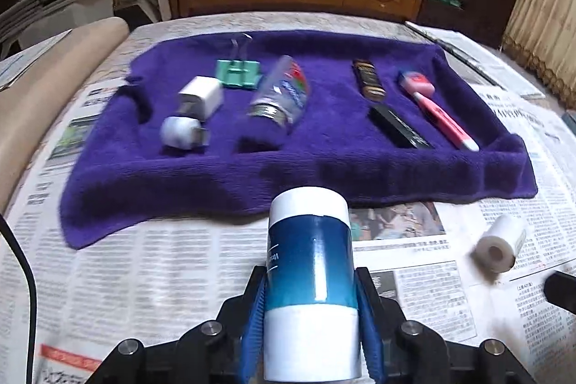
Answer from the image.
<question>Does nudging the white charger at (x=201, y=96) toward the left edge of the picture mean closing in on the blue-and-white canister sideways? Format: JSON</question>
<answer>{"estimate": "no"}</answer>
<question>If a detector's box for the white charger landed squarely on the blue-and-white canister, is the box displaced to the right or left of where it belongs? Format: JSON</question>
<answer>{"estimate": "right"}</answer>
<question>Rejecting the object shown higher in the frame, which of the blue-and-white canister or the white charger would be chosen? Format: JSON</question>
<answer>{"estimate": "the blue-and-white canister"}</answer>
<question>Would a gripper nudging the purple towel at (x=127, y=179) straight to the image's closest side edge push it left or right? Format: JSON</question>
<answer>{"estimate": "left"}</answer>
